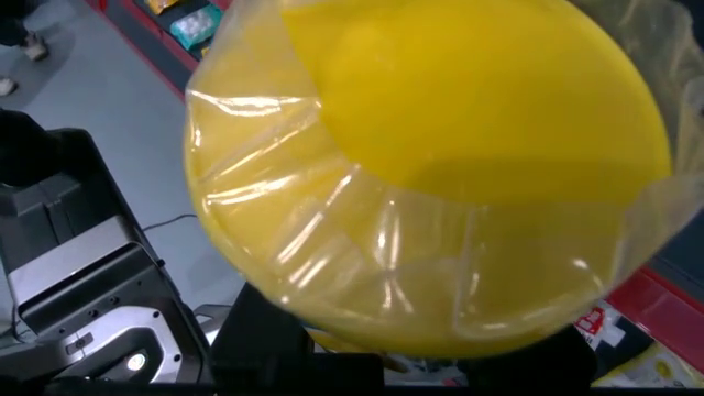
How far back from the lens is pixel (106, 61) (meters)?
approximately 1.798 meters
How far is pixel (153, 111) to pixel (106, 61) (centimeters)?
approximately 49.8 centimeters
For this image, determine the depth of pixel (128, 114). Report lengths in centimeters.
approximately 162.2 centimeters
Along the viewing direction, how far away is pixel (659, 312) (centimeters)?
approximately 22.7 centimeters
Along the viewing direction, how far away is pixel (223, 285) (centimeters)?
approximately 125.0 centimeters
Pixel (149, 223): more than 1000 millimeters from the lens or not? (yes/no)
yes
